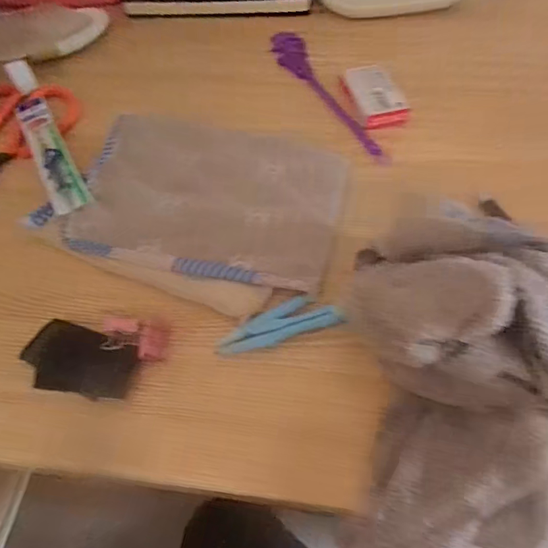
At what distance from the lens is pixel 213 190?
31.1cm

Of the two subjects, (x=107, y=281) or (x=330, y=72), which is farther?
(x=330, y=72)

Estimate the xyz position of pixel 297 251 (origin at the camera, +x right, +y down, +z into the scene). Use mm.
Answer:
(15, -15, 282)

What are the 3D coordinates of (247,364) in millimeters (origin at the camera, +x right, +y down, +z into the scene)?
(-15, 52, 246)

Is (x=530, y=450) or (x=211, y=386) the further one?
(x=211, y=386)

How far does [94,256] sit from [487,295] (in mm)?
236

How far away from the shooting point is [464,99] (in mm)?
380

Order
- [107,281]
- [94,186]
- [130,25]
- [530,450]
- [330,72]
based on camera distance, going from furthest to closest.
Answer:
[130,25] > [330,72] > [94,186] > [107,281] > [530,450]

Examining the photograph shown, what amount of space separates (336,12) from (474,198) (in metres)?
0.29

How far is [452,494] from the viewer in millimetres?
194

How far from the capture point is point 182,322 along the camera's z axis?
10.36 inches

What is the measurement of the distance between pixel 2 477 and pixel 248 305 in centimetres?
36.7

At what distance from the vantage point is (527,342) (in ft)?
0.61

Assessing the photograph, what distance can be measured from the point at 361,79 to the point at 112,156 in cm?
21.7

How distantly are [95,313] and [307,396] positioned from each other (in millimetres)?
143

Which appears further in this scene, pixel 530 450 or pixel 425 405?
pixel 425 405

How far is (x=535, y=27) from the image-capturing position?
0.45m

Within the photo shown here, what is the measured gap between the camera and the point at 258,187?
0.31 meters

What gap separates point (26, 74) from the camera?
15.56 inches

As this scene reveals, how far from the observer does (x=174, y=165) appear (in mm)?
325

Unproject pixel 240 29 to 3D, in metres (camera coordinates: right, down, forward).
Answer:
(-0.040, -0.287, 0.506)

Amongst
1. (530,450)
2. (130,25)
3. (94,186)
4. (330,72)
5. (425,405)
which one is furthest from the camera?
(130,25)

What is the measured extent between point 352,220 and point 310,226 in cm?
3.1
